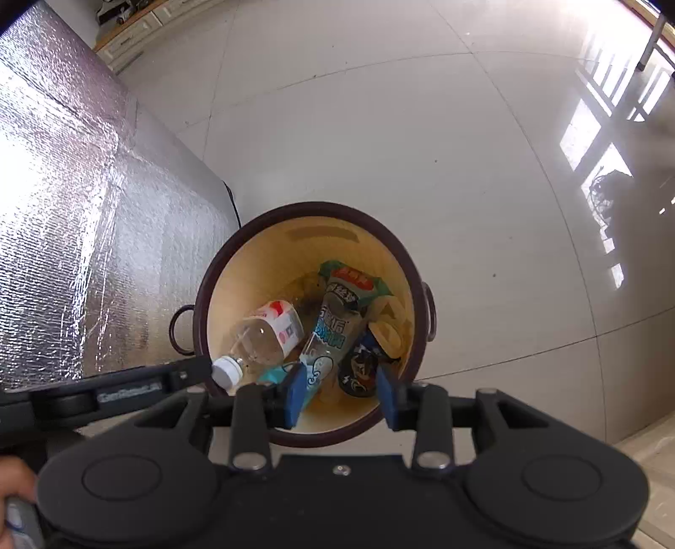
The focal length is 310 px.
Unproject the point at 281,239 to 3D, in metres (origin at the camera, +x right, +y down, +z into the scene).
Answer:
(-0.077, -0.065, 0.376)

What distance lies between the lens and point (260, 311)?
36.5 centimetres

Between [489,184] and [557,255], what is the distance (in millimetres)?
198

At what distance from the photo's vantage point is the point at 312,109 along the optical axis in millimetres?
704

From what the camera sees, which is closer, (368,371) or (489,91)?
(368,371)

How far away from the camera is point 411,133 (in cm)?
62.7

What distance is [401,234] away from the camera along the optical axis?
1.902 ft

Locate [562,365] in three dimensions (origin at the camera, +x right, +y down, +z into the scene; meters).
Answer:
(0.399, 0.132, 0.460)

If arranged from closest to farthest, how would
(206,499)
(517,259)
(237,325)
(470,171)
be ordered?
(206,499) → (237,325) → (517,259) → (470,171)

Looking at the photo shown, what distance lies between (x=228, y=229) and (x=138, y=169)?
0.24 m

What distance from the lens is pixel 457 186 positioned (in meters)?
0.58

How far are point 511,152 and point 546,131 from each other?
0.464ft

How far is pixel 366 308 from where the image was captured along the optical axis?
0.42 m

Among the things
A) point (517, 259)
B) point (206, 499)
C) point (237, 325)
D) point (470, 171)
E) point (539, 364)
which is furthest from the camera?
point (470, 171)

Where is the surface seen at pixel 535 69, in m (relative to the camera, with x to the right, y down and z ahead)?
(0.551, -0.646, 0.602)

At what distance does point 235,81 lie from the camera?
32.07 inches

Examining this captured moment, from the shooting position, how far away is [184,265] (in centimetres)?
42.7

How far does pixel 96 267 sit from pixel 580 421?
30.59 inches

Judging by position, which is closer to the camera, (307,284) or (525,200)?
(307,284)

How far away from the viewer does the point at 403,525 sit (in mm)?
43

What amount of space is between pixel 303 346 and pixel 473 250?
0.36 m

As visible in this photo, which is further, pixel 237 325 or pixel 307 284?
pixel 307 284

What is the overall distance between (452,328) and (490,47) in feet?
2.77
